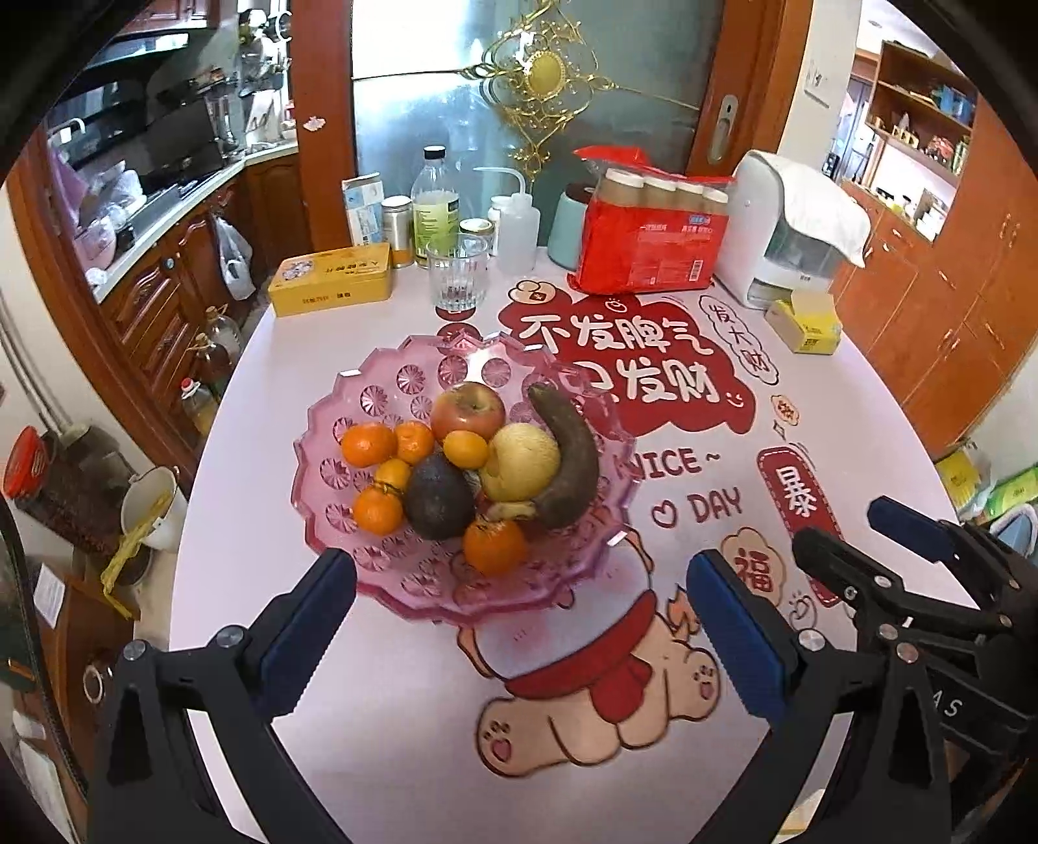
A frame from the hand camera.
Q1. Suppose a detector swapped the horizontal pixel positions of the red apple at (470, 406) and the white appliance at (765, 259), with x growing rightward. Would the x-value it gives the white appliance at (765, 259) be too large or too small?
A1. too small

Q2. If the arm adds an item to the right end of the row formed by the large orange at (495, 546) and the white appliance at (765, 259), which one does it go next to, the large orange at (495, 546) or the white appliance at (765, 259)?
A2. the white appliance

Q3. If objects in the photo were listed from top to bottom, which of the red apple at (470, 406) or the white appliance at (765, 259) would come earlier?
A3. the white appliance

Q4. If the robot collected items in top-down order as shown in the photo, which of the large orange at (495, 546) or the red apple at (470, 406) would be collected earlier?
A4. the red apple

